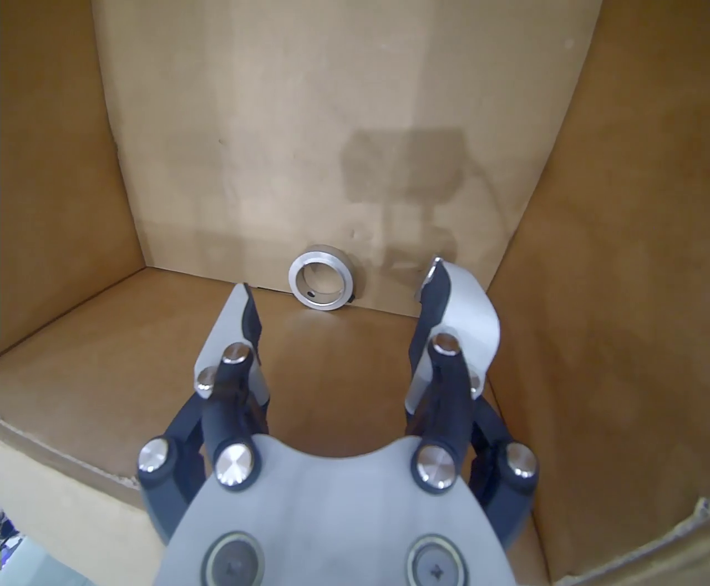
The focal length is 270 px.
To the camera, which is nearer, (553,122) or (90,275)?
(553,122)

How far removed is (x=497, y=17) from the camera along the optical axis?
0.376ft

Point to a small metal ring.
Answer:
(321, 283)

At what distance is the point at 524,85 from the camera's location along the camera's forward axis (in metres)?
0.127

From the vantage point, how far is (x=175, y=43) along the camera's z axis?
0.146 metres

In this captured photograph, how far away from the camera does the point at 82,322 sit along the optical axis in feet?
0.557

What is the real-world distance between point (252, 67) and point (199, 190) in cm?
8.8

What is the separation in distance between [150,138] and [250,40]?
9.7 cm

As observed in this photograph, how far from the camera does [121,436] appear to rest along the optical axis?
114mm

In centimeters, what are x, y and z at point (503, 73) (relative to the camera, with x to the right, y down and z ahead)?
(8.4, -10.9, 12.6)

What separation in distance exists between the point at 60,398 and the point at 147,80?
0.193 m

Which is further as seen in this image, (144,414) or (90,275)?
(90,275)

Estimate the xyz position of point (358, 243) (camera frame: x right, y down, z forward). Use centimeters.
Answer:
(1.0, -2.8, 18.7)

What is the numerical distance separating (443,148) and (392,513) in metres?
0.166

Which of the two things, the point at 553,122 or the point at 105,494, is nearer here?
the point at 105,494

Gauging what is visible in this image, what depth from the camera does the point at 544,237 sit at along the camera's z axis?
13.7cm

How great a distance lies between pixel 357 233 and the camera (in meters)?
0.183

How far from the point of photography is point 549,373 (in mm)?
117
